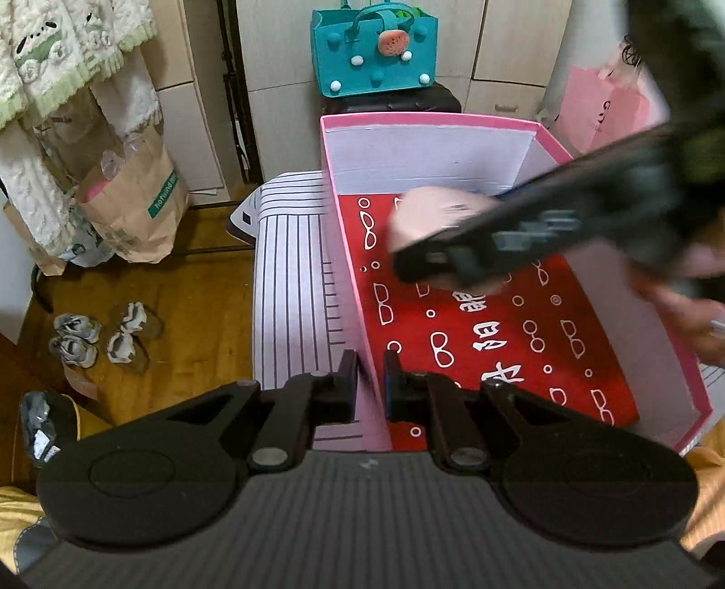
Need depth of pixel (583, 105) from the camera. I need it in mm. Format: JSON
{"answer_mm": 784}
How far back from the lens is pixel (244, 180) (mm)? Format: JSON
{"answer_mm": 1338}
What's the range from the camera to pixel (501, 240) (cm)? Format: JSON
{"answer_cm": 10.1}
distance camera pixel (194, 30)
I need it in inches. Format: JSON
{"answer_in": 28.2}
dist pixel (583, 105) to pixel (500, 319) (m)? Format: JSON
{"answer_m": 0.970}
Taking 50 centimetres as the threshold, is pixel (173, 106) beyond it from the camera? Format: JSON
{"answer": true}
